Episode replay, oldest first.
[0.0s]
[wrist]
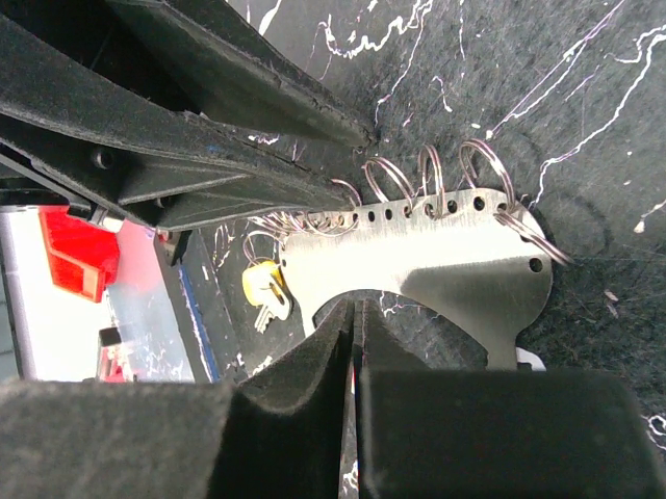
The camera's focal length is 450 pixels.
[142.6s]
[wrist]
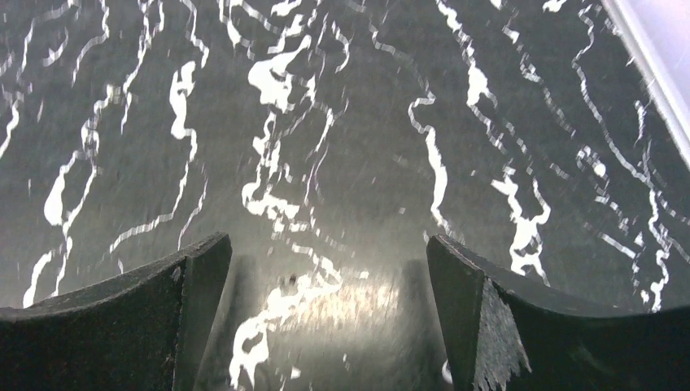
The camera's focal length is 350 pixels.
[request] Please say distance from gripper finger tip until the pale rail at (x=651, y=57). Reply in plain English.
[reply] 254 millimetres in a straight line.
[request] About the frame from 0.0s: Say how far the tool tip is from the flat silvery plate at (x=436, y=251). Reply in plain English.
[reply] The fingertips are 33 millimetres from the flat silvery plate at (x=436, y=251).
